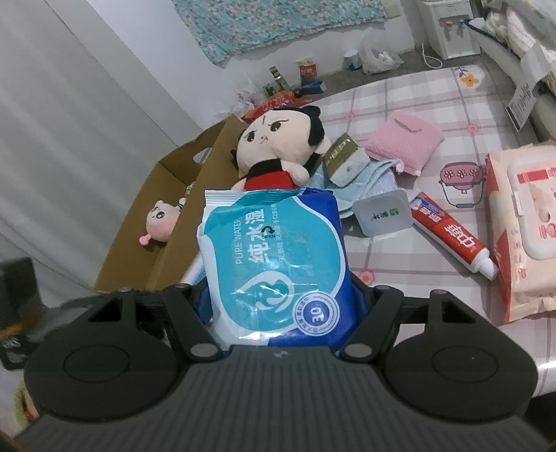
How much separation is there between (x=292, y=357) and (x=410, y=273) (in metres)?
0.249

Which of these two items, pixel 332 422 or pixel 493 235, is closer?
pixel 332 422

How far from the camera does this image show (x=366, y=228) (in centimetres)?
30.4

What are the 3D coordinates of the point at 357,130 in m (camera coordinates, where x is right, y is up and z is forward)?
(0.142, 0.170, 0.435)

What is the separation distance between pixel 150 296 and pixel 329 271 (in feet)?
0.243

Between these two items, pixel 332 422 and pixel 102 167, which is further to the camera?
pixel 102 167

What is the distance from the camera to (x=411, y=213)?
0.275 m

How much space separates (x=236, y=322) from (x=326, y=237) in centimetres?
5.5

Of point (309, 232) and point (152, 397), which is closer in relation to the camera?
point (152, 397)

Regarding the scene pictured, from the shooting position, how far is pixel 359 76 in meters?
1.345

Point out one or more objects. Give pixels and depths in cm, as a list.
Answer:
- blue wet-wipe pack [278,258]: 11.4 cm

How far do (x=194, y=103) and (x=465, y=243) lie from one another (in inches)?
63.54

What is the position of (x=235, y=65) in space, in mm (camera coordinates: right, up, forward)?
(-308, 1145, 1617)

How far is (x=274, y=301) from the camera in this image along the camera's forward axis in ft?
0.345

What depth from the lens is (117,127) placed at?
1276 millimetres

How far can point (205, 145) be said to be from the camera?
0.574m

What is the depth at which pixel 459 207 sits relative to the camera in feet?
0.857

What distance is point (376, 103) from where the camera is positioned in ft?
1.451
